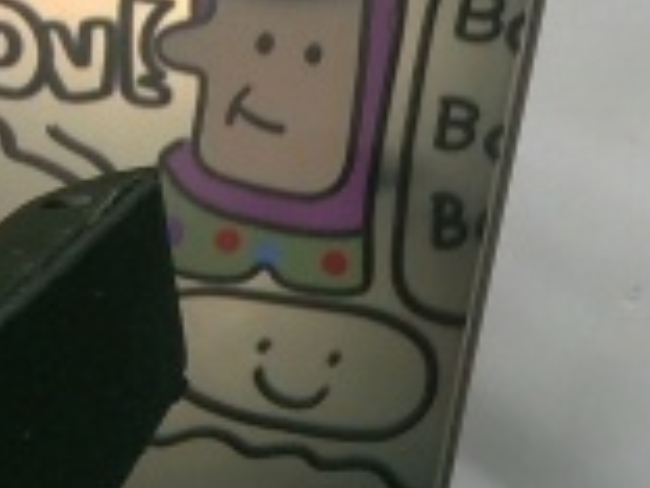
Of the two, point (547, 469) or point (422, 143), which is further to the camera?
point (547, 469)

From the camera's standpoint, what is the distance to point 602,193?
0.23 m

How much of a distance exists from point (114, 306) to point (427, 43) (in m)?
0.06

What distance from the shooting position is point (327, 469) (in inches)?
5.40

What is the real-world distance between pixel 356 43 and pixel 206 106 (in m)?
0.02

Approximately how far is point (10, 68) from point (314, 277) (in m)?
0.05

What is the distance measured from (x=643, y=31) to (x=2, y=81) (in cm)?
18.7

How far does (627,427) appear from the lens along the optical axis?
0.20 metres

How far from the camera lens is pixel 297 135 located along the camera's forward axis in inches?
4.91

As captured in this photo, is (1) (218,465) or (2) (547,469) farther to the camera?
(2) (547,469)

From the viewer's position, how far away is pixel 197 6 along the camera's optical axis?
12.4cm

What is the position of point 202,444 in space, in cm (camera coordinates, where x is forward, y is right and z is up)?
(14.1, -1.7, -2.9)

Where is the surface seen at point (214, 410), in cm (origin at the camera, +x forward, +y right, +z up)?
(13.9, -1.5, -2.4)

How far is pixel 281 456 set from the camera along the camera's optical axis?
0.454 ft

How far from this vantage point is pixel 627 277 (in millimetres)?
217

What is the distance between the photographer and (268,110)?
0.409ft

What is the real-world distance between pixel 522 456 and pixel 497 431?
1.0 centimetres

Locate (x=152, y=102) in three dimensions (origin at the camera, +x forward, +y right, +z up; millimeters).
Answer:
(129, -23, 19)

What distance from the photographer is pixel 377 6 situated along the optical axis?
118 millimetres
